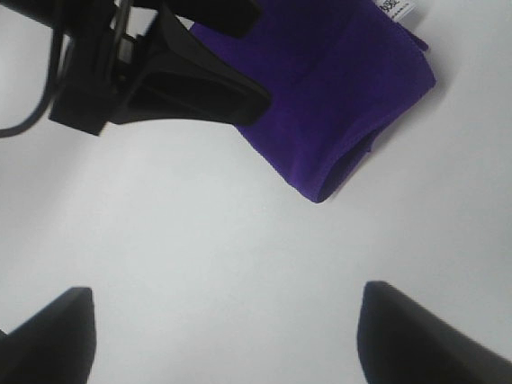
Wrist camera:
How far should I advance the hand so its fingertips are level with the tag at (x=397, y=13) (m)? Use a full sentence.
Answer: Only counting the approach direction, the tag at (x=397, y=13) is forward of the fingertip plane by 0.259 m.
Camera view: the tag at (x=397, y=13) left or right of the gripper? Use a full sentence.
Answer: Horizontally, the tag at (x=397, y=13) is offset from the gripper to the right.
